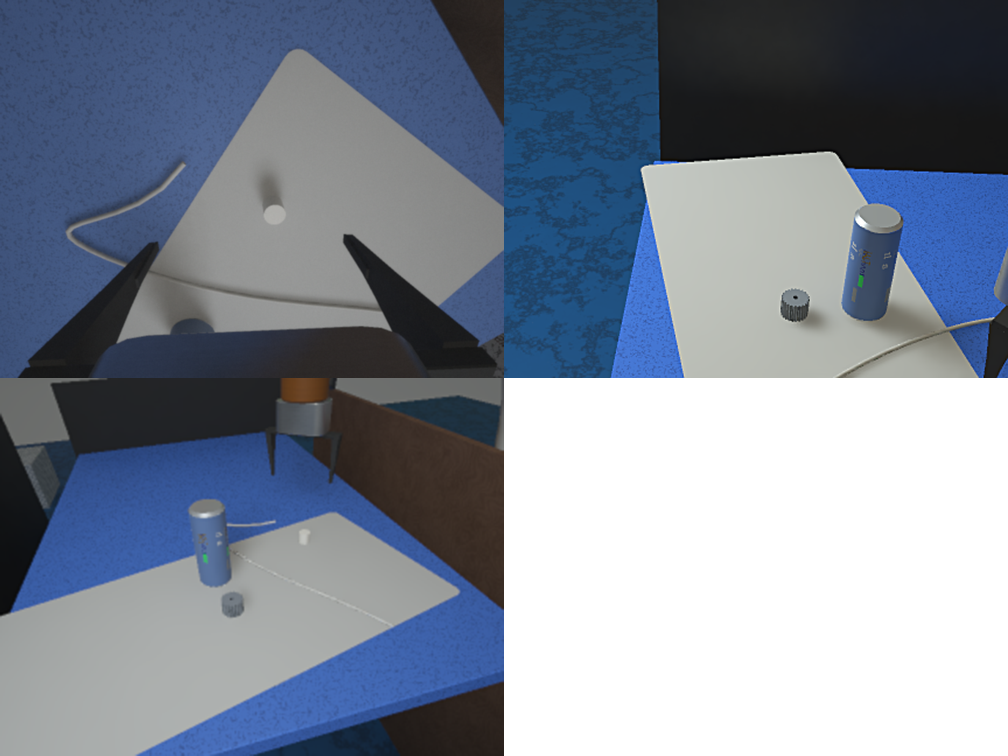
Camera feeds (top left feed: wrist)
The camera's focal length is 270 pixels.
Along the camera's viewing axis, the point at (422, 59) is two hundred twenty-two millimetres out.
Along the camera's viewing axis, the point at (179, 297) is three hundred five millimetres out.
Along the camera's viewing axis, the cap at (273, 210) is two hundred forty-four millimetres out.
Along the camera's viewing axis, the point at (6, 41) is two hundred nine millimetres out.
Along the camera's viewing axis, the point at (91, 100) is two hundred twenty-six millimetres out.
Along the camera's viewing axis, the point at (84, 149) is two hundred forty-one millimetres out.
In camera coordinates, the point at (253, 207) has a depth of two hundred sixty-six millimetres.
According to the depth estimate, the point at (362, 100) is two hundred thirty-one millimetres from the camera.
